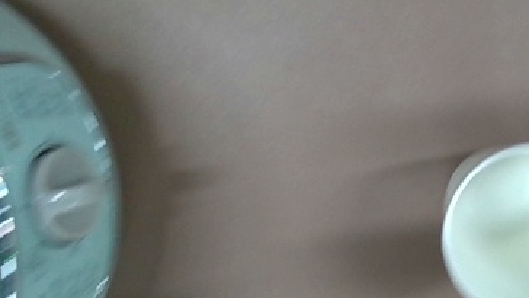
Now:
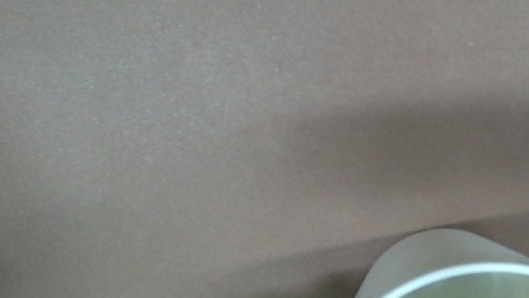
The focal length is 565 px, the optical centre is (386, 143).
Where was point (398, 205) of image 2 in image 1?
[472, 136]
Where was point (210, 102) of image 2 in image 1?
[358, 69]
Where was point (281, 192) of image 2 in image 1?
[400, 126]
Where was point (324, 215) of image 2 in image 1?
[426, 141]
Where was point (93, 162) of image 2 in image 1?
[286, 104]
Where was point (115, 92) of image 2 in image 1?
[300, 61]
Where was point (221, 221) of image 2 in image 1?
[362, 143]
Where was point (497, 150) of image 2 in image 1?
out of view
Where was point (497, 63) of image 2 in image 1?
out of view
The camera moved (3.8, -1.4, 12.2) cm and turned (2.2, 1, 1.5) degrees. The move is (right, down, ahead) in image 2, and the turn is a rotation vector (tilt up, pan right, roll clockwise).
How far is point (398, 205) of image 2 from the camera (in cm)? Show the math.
In image 1: (472, 136)
Lens distortion: small
Corrected for the turn = (472, 136) rotated by (-2.2, -1, -1.5) degrees = (462, 156)
Shift in x = 462 − 398 = 64 px
Pixels from centre = 462 − 386 = 76 px
Depth = (focal length × move right − pixels from centre × move ahead) ÷ shift = (565 × 3.8 − 76 × 12.2) ÷ 64 = (2147 − 927.2) ÷ 64 = 1219.8 ÷ 64 = 19.1 cm
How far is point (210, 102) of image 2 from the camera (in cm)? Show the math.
In image 1: (358, 69)
Lens distortion: small
Corrected for the turn = (358, 69) rotated by (-2.2, -1, -1.5) degrees = (347, 92)
Shift in x = 347 − 210 = 137 px
Pixels from centre = 347 − 386 = -39 px
Depth = (focal length × move right − pixels from centre × move ahead) ÷ shift = (565 × 3.8 − (-39) × 12.2) ÷ 137 = (2147 − (-475.8)) ÷ 137 = 2622.8 ÷ 137 = 19.1 cm
